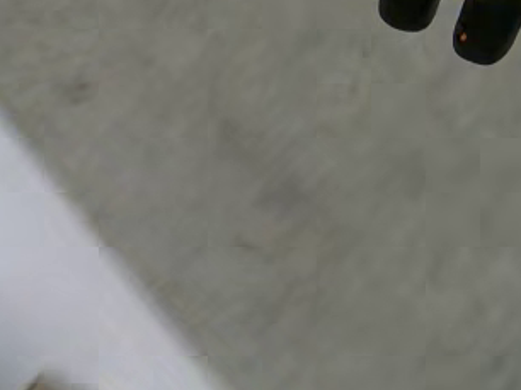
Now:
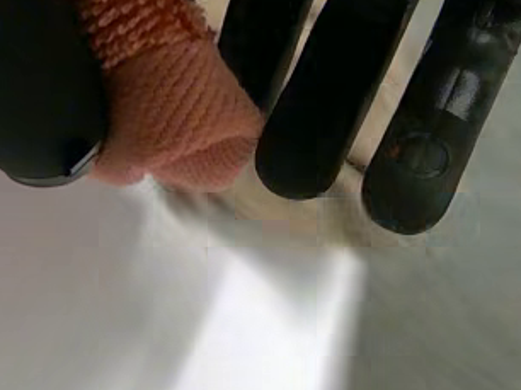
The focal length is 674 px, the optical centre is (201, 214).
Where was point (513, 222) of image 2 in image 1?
out of view
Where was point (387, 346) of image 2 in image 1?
out of view
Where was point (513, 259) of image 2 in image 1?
out of view
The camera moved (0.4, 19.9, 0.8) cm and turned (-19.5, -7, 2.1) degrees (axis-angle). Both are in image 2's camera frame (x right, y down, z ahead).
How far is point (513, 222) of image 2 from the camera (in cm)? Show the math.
In image 1: out of view, so can't triangulate
Estimated depth ~ 70.3 cm
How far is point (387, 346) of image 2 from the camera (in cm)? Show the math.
In image 1: out of view, so can't triangulate
Estimated depth ~ 83.8 cm
